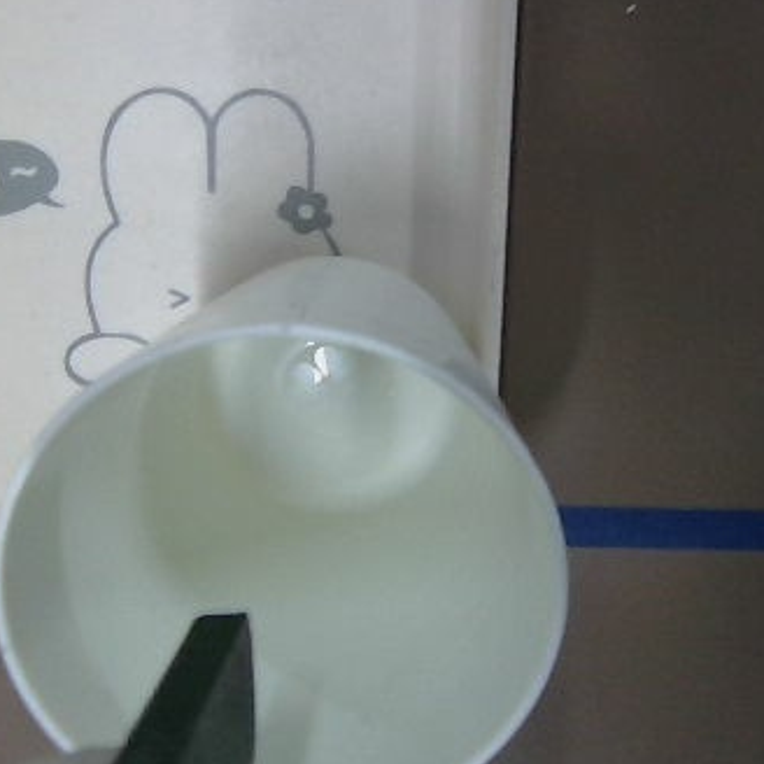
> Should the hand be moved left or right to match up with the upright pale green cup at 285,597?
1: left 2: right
1
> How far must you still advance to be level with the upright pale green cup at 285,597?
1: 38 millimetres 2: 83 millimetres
1
